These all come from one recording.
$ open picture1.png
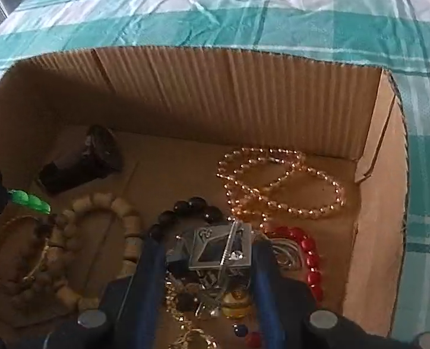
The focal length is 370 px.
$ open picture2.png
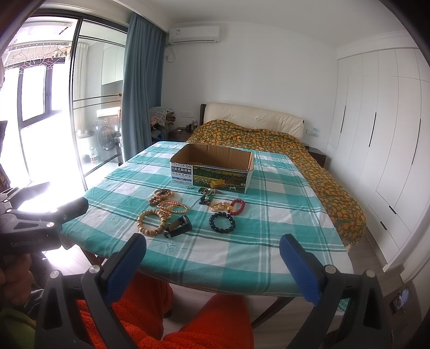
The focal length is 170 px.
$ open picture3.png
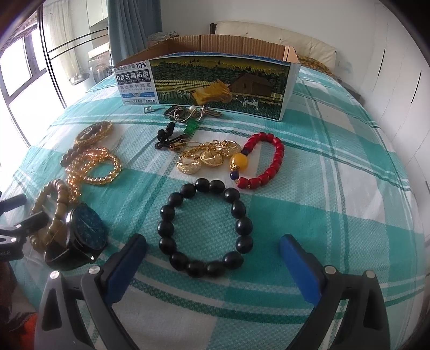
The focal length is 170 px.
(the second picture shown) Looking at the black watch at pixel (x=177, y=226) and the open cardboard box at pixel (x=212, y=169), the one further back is the open cardboard box.
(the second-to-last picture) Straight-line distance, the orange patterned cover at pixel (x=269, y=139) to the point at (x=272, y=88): 0.948 metres.
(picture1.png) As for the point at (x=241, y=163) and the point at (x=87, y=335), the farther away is the point at (x=241, y=163).
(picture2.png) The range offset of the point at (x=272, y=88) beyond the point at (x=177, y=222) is 1.876 metres.
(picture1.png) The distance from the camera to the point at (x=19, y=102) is 0.283 metres.
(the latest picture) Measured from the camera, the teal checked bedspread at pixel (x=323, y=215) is 0.122 metres away.
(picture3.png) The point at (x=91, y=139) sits 0.181 metres from the camera.
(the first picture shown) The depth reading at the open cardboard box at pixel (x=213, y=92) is 0.244 metres.
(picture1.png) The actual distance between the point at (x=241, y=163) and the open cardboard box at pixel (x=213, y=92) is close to 0.060 metres.
